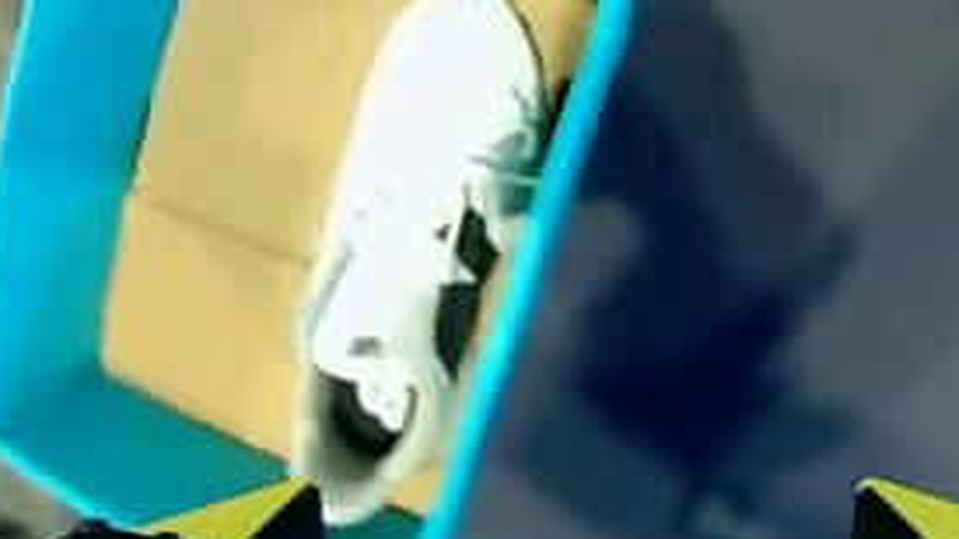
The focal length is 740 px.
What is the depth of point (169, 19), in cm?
42.1
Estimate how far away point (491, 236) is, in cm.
38.5
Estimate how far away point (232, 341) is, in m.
0.45
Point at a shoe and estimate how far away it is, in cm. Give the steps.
Pixel: (446, 134)
Endpoints: (324, 228), (482, 275)
Span in the image = sqrt((482 - 324)**2 + (275 - 228)**2) = 165 px
True span ~ 8.4 cm
Distance = focal length * true span / span in the image = 740 * 8.4 / 165 = 37.7 cm
